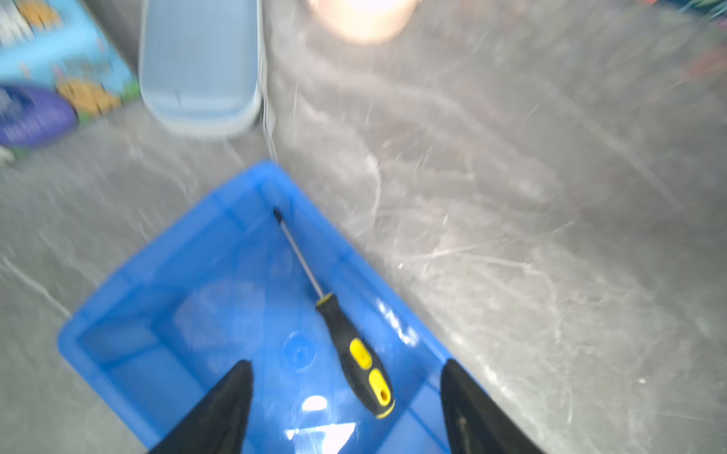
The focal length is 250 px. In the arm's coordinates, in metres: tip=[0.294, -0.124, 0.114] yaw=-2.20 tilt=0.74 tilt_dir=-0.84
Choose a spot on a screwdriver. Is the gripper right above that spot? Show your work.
Screwdriver: pixel (367, 377)
Going straight down, the gripper lands at: (323, 338)
Error right in the image ≈ 0.026 m
Error up in the image ≈ -0.020 m
Image right, in the arm's axes = (cos(yaw), sin(yaw)) = (cos(-2.20), sin(-2.20)) = (-0.589, -0.808)
Image up, in the arm's axes = (-sin(yaw), cos(yaw)) = (0.808, -0.589)
Move = error right × image right + error up × image up = 0.026 × (-0.589, -0.808) + (-0.020) × (0.808, -0.589) = (-0.031, -0.009) m
Target = tip + move = (0.294, -0.124) + (-0.031, -0.009) = (0.263, -0.133) m
Length of the move = √((-0.031)² + (-0.009)²) = 0.032 m
Lined up (within 0.02 m)? 0.032 ≥ 0.02, so no
